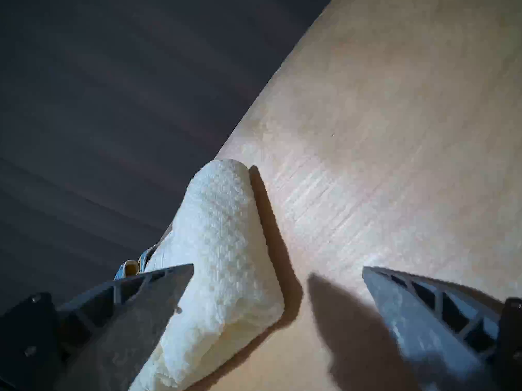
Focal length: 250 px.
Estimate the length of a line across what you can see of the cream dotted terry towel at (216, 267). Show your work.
Actual span ≈ 19.1 cm
Edge pixels: (202, 378), (230, 159)
Apparent span = sqrt((230 - 202)^2 + (378 - 159)^2) = 221 px
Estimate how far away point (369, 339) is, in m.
0.109
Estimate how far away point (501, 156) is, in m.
0.096
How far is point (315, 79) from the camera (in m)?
0.258
